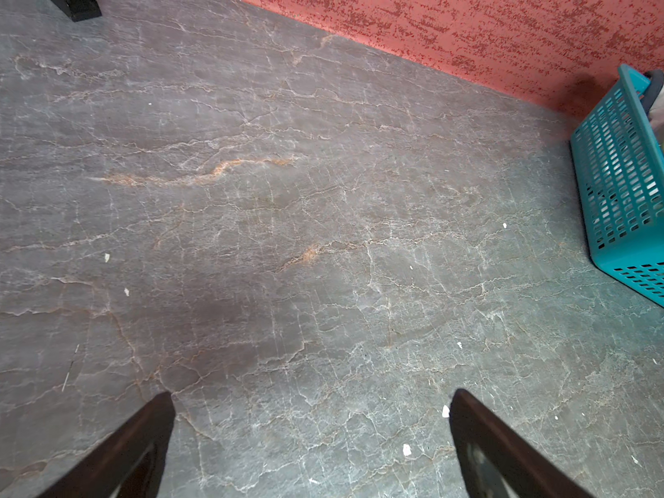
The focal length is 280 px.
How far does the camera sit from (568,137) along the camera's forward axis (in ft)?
1.834

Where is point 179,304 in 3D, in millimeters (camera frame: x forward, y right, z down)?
(197, -112, 38)

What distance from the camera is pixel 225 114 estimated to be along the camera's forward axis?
0.927 ft

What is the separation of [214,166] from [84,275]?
5.12 inches

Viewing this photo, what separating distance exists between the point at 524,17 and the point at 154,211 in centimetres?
58.9

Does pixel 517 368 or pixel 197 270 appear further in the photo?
pixel 517 368

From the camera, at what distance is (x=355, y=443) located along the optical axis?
0.206 metres

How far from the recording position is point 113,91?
0.245m

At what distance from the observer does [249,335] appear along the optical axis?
0.207 meters

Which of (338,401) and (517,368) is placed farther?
(517,368)

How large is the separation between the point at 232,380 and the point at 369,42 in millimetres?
491

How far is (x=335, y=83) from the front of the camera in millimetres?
371

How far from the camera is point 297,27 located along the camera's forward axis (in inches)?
15.46

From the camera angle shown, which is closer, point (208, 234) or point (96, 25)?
point (208, 234)

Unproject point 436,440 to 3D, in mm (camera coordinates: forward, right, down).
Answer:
(229, 82, 142)

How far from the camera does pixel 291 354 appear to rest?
0.214 metres

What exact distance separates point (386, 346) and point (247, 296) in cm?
12.5
